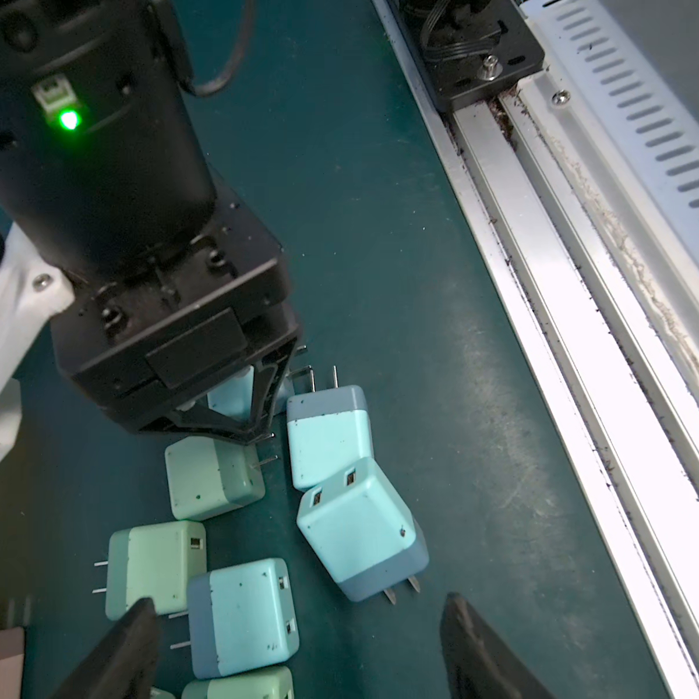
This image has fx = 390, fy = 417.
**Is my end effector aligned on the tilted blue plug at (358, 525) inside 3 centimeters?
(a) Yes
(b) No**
(b) No

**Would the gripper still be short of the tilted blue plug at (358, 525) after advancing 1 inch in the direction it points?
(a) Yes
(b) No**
(a) Yes

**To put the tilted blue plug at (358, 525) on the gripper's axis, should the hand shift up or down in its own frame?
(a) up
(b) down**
(b) down

